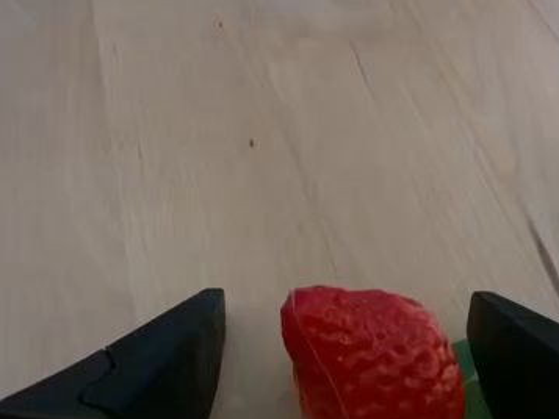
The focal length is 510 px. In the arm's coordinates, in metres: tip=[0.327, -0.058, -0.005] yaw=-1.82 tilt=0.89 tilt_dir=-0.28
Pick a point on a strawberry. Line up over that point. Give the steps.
Strawberry: pixel (370, 376)
Spot straight below the gripper: (350, 311)
Gap right in the image: about 0.000 m
Gap up in the image: about -0.019 m
Image right, in the arm's axes = (cos(yaw), sin(yaw)) = (cos(-1.82), sin(-1.82)) = (-0.247, -0.969)
Image up, in the arm's axes = (-sin(yaw), cos(yaw)) = (0.969, -0.247)
Move = gap right * image right + gap up * image up = 0.000 * (-0.247, -0.969) + (-0.019) * (0.969, -0.247) = (-0.018, 0.005) m
Goal = tip + move = (0.327, -0.058) + (-0.018, 0.005) = (0.309, -0.053) m
Length of the move = sqrt((-0.018)^2 + 0.005^2) = 0.019 m
Lined up before moving (within 0.02 m)? 0.019 < 0.02, so yes
